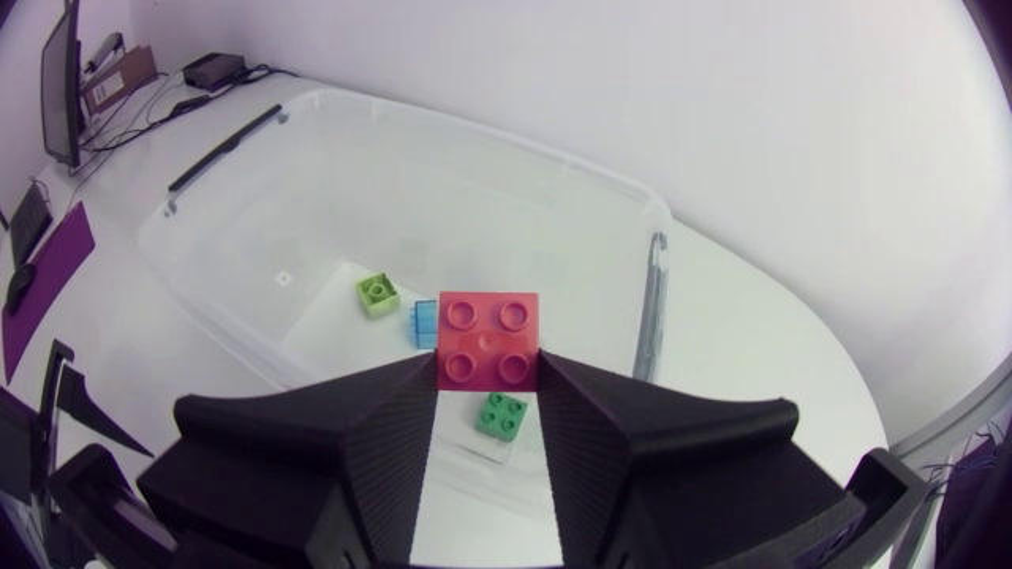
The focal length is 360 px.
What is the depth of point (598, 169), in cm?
20.8
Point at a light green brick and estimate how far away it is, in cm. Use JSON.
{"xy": [377, 293], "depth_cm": 32.2}
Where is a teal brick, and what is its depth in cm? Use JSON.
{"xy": [505, 414], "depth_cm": 26.0}
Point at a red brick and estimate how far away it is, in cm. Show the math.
Pixel: (489, 335)
Opposite edges: (437, 341), (538, 341)
Apparent span = 538 − 437 = 101 px
Actual span ≈ 3.0 cm
Distance from the camera = focal length × actual span ÷ apparent span = 360 × 3.0 ÷ 101 = 10.7 cm
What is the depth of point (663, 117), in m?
0.405
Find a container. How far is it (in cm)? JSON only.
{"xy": [473, 128], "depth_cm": 22.0}
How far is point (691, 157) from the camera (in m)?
0.419
